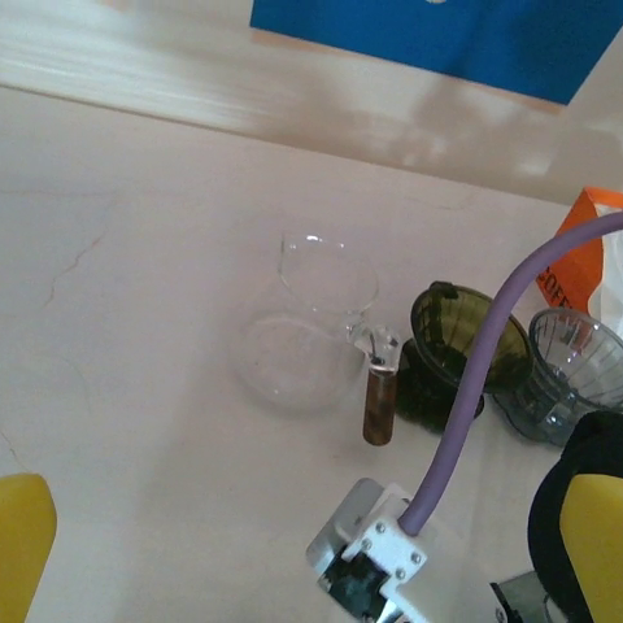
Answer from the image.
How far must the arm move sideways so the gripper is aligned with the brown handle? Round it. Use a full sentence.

The arm's lateral step to align the jaws with the brown handle is 2 inches to the right.

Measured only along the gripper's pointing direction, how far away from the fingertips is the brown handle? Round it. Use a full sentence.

Moving straight along its axis, the tool tip reaches the level of the brown handle after 9 inches.

